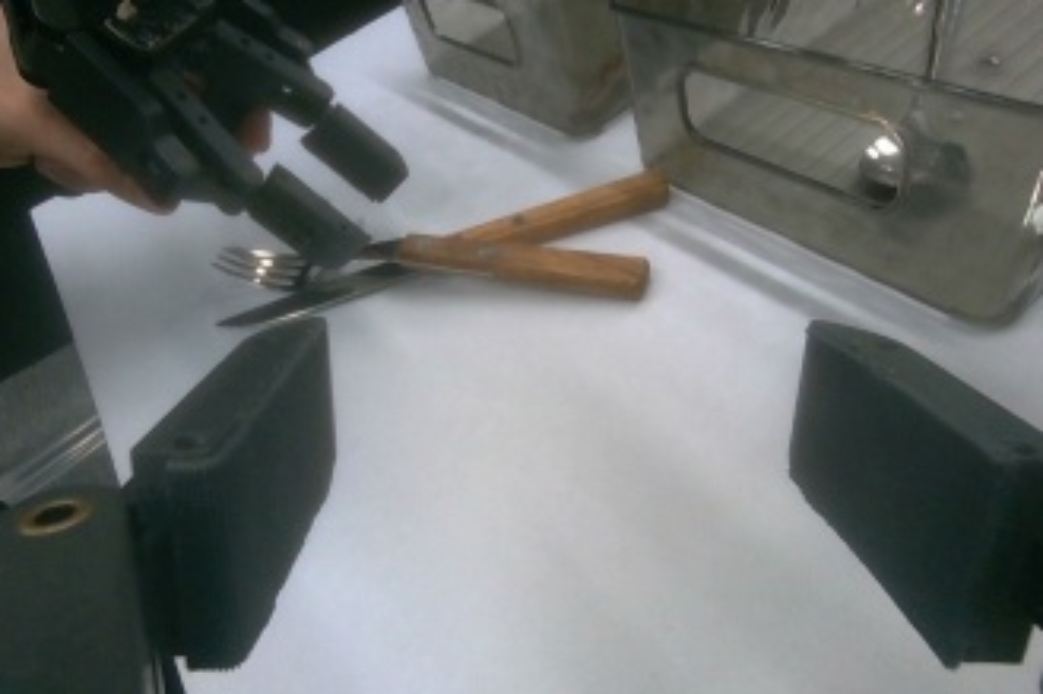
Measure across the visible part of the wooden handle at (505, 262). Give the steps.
Physical size ≈ 9.7 cm
Endpoints: (398, 249), (644, 280)
Apparent size = √((644 - 398)² + (280 - 249)²) = 248 px
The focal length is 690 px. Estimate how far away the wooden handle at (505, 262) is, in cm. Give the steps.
Depth = focal length × physical size / apparent size = 690 × 9.7 / 248 = 27.0 cm
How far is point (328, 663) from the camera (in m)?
0.192
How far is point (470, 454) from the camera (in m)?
0.226
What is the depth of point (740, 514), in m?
0.188
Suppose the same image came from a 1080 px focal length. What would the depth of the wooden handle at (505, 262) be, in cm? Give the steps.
Depth = focal length × physical size / apparent size = 1080 × 9.7 / 248 = 42.2 cm
